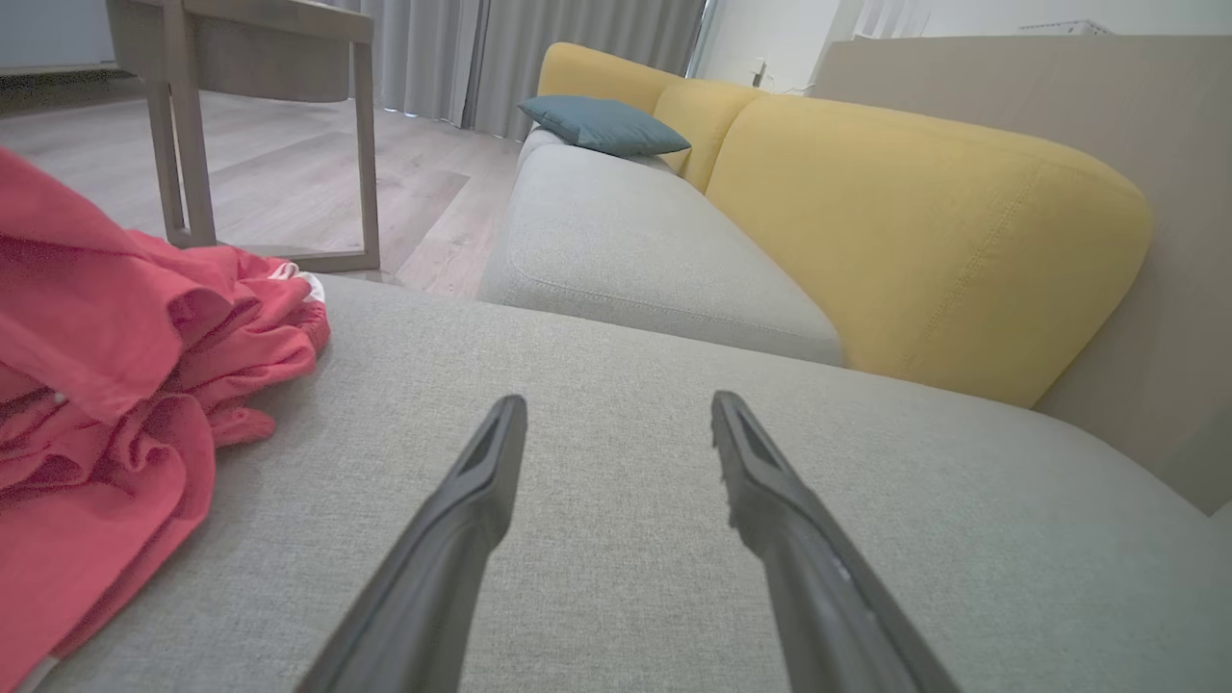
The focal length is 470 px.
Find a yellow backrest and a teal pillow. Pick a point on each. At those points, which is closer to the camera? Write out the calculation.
Yellow backrest: pixel (956, 232), depth ~ 64.0 cm
Teal pillow: pixel (604, 126), depth ~ 159.1 cm
Comparison: 64.0 < 159.1
Answer: yellow backrest
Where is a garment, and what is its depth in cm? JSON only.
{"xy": [151, 328], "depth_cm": 18.3}
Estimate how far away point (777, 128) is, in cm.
121.8
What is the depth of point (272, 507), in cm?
21.5
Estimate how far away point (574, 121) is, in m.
1.58
